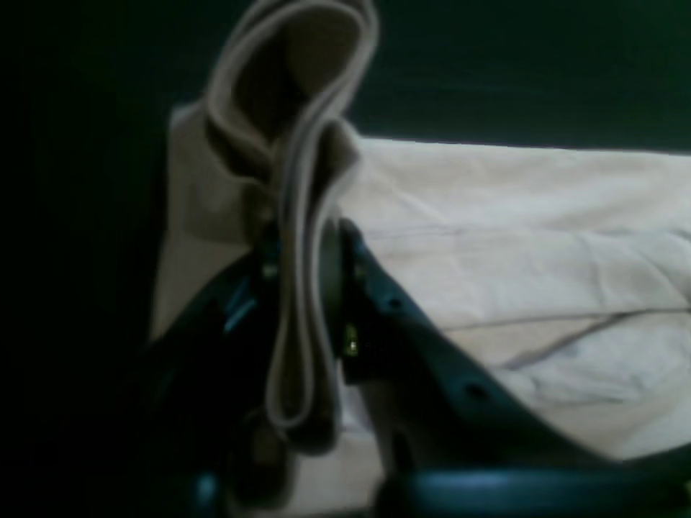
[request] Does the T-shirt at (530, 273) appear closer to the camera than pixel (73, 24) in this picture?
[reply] nope
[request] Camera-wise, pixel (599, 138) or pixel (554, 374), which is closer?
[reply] pixel (554, 374)
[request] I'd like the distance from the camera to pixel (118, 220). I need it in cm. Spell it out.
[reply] sixteen centimetres
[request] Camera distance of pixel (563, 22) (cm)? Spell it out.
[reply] twenty-six centimetres
